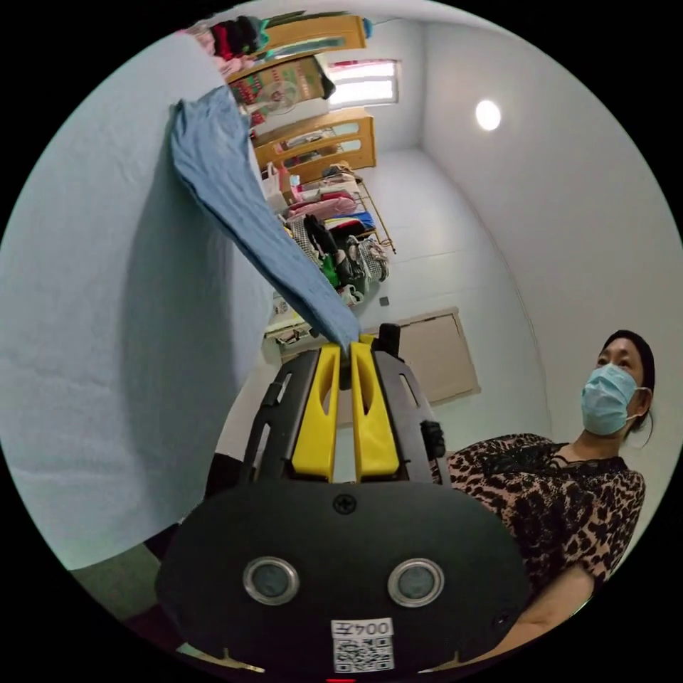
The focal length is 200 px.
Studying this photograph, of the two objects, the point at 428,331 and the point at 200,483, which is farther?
the point at 428,331

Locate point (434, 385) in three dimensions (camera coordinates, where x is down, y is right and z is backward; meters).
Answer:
(0.386, 0.953, -1.991)

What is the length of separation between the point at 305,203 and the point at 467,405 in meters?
2.90

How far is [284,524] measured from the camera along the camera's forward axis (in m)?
0.04

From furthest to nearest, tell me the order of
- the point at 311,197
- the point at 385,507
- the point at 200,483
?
the point at 311,197, the point at 200,483, the point at 385,507

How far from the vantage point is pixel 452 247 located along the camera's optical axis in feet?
7.01

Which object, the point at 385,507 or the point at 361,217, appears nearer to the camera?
the point at 385,507

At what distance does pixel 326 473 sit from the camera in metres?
0.06

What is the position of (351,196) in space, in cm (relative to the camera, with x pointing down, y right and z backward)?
(-174.0, 8.4, -192.0)

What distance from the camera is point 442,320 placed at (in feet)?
6.75

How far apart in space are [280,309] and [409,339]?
134.2cm

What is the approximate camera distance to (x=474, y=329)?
202.0 cm

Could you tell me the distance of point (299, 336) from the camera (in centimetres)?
214.6

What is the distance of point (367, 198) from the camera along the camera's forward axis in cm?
227.5

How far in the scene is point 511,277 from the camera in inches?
79.37

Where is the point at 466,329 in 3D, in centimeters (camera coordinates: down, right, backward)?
(-21.5, 137.9, -203.0)

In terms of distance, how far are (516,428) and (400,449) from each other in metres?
2.86

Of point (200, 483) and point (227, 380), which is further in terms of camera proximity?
point (227, 380)

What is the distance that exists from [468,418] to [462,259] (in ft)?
6.23

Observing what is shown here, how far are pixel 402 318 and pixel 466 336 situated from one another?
771 mm

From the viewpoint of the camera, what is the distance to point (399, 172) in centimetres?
235.0

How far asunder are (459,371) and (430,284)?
1039 millimetres

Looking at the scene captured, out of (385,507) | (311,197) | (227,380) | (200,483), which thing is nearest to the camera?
(385,507)
